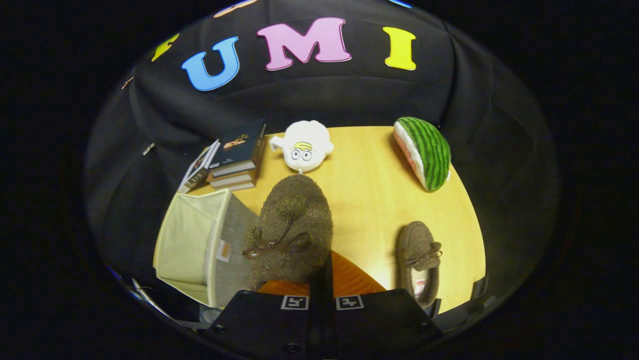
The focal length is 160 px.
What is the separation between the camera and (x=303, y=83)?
0.56 metres

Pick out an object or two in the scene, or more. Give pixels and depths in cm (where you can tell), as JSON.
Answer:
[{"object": "watermelon plush", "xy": [424, 153], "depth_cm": 36.0}, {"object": "box", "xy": [191, 247], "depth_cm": 29.4}, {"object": "fuzzy brown shoe", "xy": [292, 234]}, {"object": "white plush", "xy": [302, 144], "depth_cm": 45.6}, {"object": "tabletop", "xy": [369, 189], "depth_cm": 43.9}]

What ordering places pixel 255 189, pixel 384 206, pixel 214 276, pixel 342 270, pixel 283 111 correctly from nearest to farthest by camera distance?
1. pixel 342 270
2. pixel 214 276
3. pixel 384 206
4. pixel 255 189
5. pixel 283 111

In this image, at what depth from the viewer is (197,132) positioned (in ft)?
2.24

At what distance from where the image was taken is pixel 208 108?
585mm

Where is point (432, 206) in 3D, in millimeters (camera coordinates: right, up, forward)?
(294, -62, 369)

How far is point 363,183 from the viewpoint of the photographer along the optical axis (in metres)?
0.46

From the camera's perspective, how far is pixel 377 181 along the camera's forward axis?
1.481 feet

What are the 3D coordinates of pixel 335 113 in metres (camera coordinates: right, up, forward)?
(0.055, 0.395, 0.702)

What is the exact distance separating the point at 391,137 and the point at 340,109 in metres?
0.29

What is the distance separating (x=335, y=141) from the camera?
595mm

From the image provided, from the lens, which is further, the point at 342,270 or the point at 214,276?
the point at 214,276

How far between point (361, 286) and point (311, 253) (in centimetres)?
4.9

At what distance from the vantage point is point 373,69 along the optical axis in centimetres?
50.2

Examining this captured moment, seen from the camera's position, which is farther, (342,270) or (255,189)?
(255,189)

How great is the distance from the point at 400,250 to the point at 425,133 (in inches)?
13.60

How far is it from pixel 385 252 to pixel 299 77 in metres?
0.77

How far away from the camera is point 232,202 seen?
282mm
